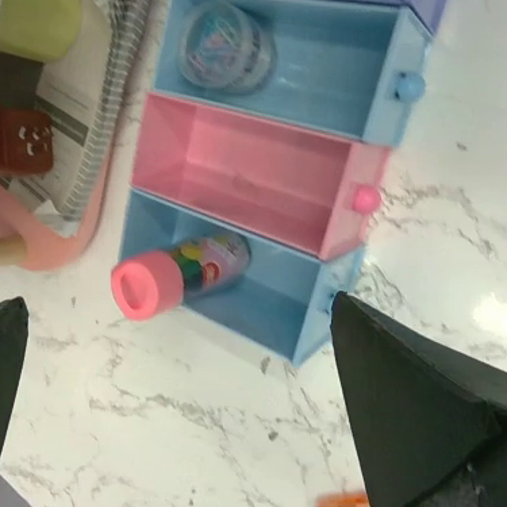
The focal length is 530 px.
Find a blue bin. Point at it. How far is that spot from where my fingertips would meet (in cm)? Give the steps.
Where the fingertips would meet: pixel (177, 306), depth: about 14.9 cm
Blue bin: pixel (345, 79), depth: about 37.7 cm
Forward = object depth - fingertip depth = 37.7 - 14.9 = 22.8 cm
Right of the fingertips: about 11.7 cm
Down from the fingertips: about -13.3 cm
Distance = sqrt(forward^2 + right^2 + down^2) = sqrt(22.8^2 + 11.7^2 + (-13.3)^2) = 28.9 cm
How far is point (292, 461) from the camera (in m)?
0.44
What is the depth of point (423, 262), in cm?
36.5
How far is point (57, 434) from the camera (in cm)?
61.2
